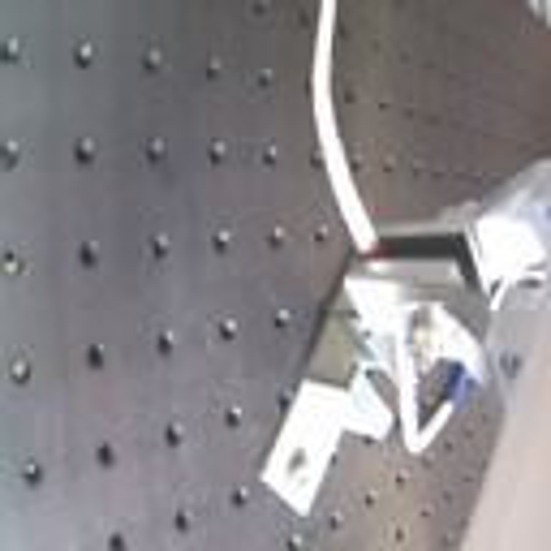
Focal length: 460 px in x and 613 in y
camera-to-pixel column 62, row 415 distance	5.1in
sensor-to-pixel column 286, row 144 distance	7.3in
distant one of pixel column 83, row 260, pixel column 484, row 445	Pixel column 484, row 445
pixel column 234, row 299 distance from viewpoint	6.6in
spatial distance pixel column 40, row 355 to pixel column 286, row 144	4.4in
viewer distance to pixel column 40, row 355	5.0in
